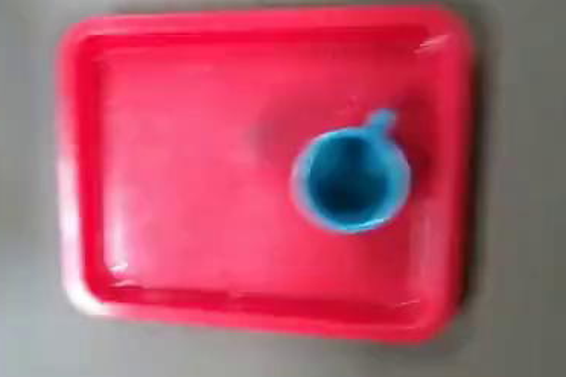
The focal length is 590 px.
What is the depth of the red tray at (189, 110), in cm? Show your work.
Real size ~ 26.2 cm
Edge pixels: (264, 11), (264, 329)
Size in pixels = 329 - 11 = 318 px
Depth = focal length * real size / size in pixels = 590 * 26.2 / 318 = 48.6 cm
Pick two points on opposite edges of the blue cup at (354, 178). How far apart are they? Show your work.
Real size ~ 8.3 cm
Edge pixels: (298, 203), (405, 157)
Size in pixels = sqrt((405 - 298)**2 + (203 - 157)**2) = 116 px
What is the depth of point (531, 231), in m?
0.467
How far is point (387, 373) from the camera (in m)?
0.513
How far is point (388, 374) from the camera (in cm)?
51.3
